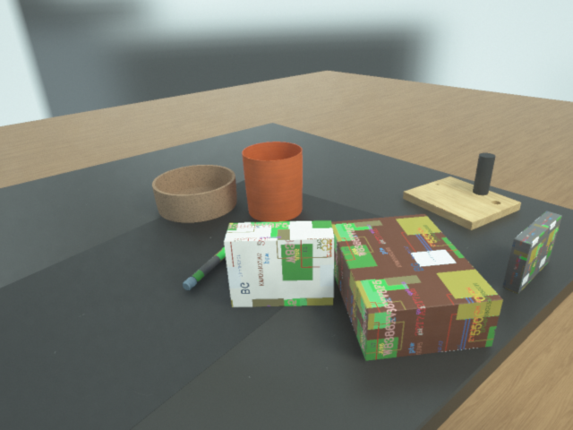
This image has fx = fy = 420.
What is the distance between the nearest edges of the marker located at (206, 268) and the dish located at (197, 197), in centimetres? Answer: ~8.1 cm
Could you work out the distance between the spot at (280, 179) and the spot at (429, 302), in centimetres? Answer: ~30.5 cm
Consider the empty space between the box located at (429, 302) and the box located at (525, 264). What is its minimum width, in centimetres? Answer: ~6.1 cm
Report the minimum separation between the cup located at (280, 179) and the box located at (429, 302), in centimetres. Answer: ~12.7 cm
